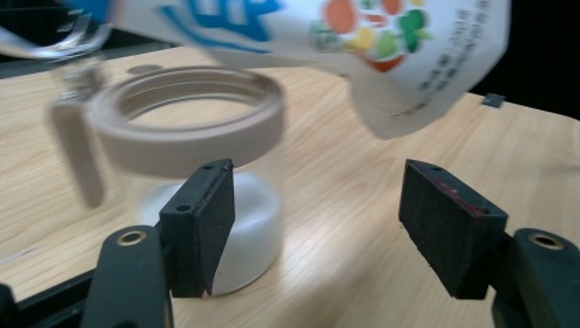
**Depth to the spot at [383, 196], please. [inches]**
Approx. 8.6 inches

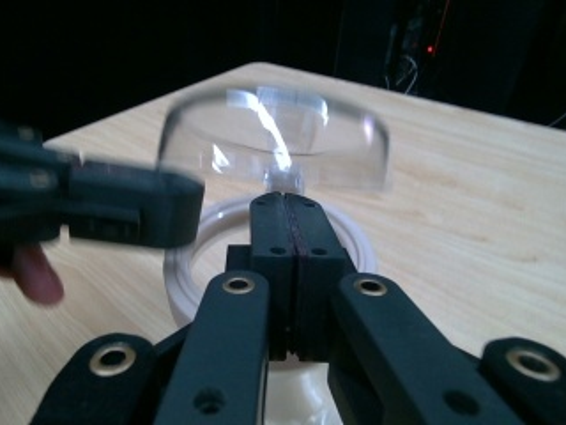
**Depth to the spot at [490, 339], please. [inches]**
Approx. 8.9 inches

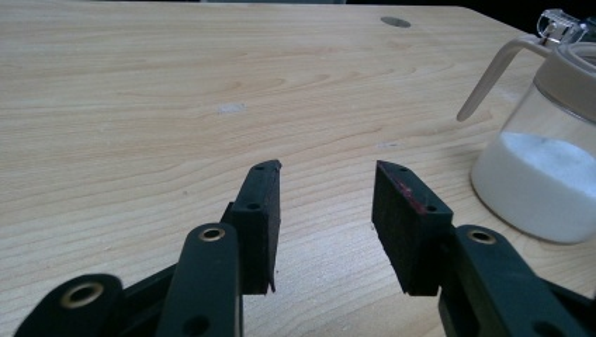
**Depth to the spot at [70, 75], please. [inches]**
Approx. 9.8 inches

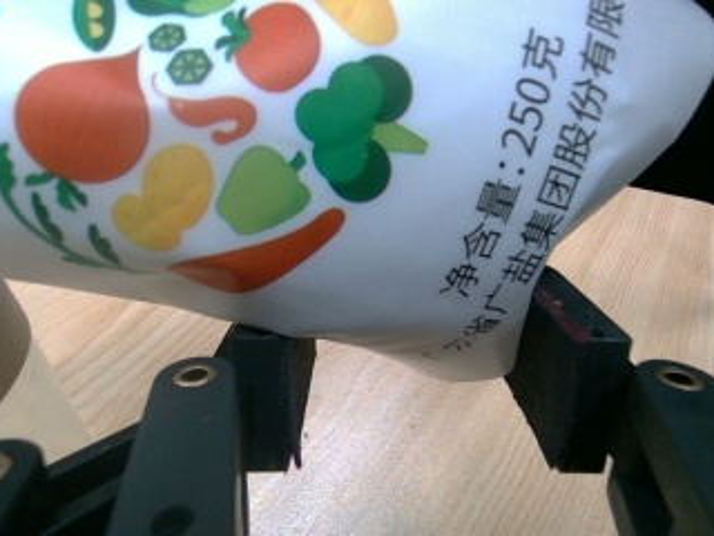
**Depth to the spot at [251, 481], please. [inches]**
Approx. 6.6 inches

